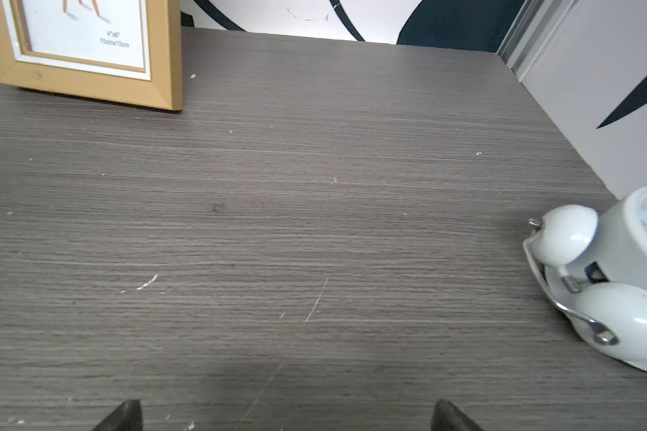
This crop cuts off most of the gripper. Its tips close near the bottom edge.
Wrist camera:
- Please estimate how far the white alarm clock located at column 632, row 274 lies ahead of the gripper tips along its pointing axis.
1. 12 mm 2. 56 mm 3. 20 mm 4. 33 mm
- 2
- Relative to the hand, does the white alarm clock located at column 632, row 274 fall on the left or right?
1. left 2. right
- 2
